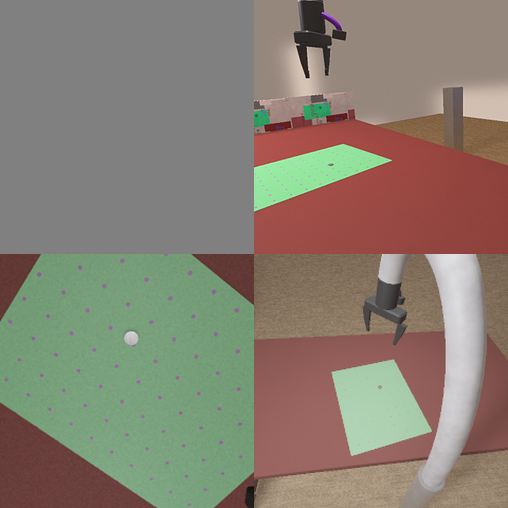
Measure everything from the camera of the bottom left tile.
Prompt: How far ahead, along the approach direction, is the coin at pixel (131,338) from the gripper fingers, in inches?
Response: 10.6

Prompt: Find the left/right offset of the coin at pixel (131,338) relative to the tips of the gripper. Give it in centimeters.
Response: 2.2 right

